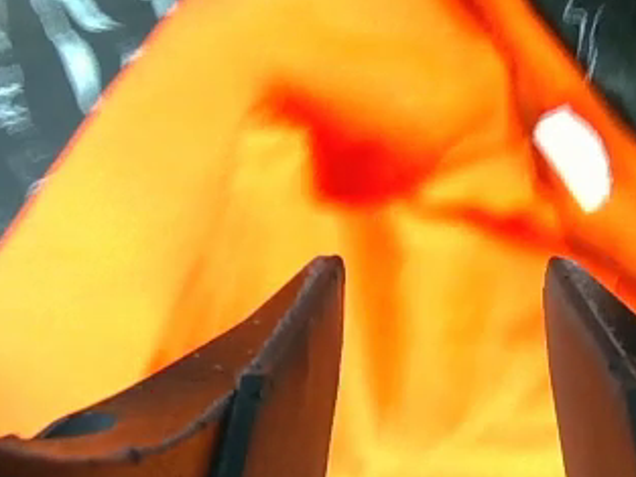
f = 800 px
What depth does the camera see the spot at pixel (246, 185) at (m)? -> 0.256 m
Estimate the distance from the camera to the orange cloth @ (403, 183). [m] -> 0.228 m
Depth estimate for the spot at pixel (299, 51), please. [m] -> 0.231 m
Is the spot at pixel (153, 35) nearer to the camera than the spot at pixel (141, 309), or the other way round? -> The spot at pixel (153, 35)
